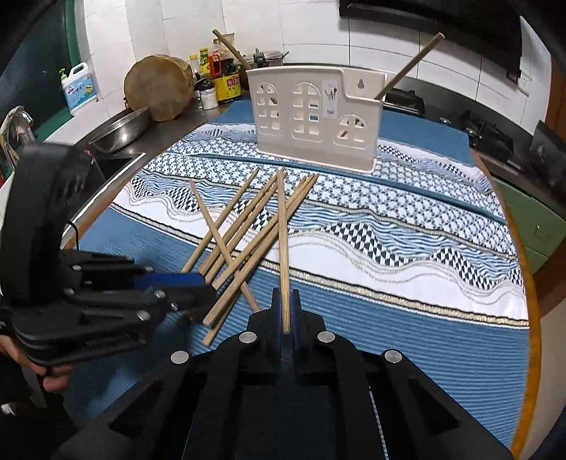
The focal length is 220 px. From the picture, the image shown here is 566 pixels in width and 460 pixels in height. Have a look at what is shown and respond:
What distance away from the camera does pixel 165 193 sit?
0.309 m

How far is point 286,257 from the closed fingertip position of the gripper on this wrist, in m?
0.075

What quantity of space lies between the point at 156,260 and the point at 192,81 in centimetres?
71.7

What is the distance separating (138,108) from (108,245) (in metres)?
0.805

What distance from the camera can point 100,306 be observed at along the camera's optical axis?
83 millimetres

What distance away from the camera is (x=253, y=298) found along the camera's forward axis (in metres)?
0.182

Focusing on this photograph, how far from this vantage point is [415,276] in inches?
7.21

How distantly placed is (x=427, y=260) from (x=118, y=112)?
1192mm

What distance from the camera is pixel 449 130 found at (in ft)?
1.205

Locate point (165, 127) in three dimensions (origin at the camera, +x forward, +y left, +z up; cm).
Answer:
(63.0, 42.4, 41.2)

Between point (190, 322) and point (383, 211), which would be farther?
point (383, 211)

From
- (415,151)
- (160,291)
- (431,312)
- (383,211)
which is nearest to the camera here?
(160,291)

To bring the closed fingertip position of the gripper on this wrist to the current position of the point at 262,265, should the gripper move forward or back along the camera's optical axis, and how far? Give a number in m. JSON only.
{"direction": "forward", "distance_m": 0.081}

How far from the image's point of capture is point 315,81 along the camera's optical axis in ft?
0.702

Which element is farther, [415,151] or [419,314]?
[415,151]

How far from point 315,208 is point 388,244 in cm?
9.4

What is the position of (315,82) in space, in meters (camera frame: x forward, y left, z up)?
(0.214, -0.041, 0.196)

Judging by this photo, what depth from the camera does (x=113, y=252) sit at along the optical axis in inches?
9.47

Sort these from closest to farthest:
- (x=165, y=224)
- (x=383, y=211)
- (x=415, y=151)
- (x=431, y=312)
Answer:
(x=431, y=312), (x=383, y=211), (x=165, y=224), (x=415, y=151)

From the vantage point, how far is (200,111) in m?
0.697

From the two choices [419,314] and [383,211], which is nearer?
[419,314]

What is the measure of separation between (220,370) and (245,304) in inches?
4.89

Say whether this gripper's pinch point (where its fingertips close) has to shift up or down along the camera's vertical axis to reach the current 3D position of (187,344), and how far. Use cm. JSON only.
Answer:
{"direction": "down", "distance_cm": 5.4}

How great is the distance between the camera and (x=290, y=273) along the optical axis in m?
0.202

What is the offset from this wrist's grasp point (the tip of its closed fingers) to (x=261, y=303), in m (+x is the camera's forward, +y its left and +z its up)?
(0.056, 0.019, -0.018)

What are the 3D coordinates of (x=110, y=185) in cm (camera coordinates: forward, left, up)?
(40.1, 42.2, 13.6)

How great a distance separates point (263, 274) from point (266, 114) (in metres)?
0.235
